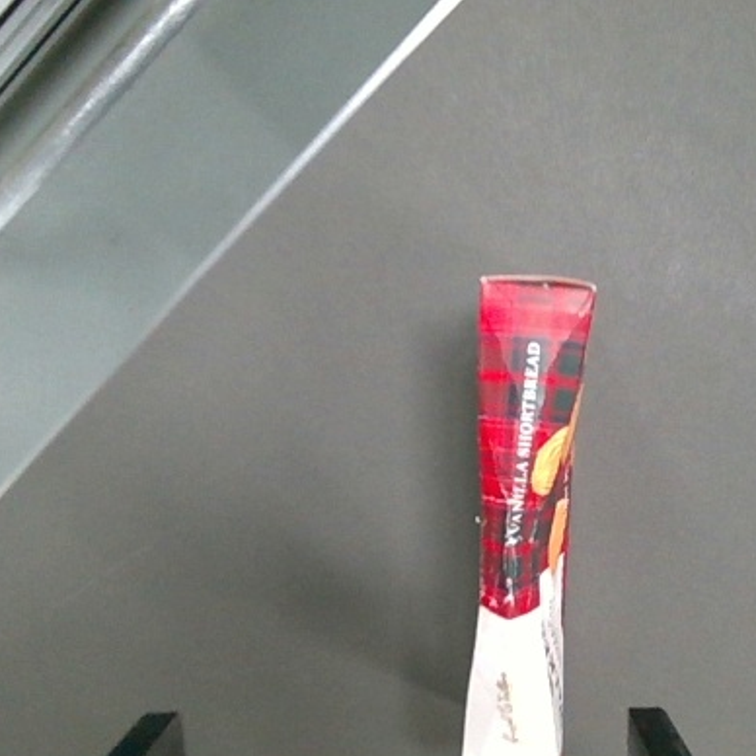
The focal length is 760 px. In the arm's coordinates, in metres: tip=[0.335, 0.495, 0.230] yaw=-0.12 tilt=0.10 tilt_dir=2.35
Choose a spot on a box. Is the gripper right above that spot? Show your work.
Box: pixel (523, 556)
Going straight down, the gripper lands at: (464, 531)
Error right in the image ≈ 0.028 m
Error up in the image ≈ 0.009 m, ignoring height (the point only appears below the landing spot because of the viewpoint)
Image right, in the arm's axes = (cos(yaw), sin(yaw)) = (cos(-0.12), sin(-0.12)) = (0.993, -0.120)
Image up, in the arm's axes = (-sin(yaw), cos(yaw)) = (0.120, 0.993)
Move = error right × image right + error up × image up = 0.028 × (0.993, -0.120) + 0.009 × (0.120, 0.993) = (0.029, 0.006) m
Target = tip + move = (0.335, 0.495) + (0.029, 0.006) = (0.364, 0.501) m
Distance to move = √(0.029² + 0.006²) = 0.030 m
Lined up (within 0.02 m)? 0.030 ≥ 0.02, so no
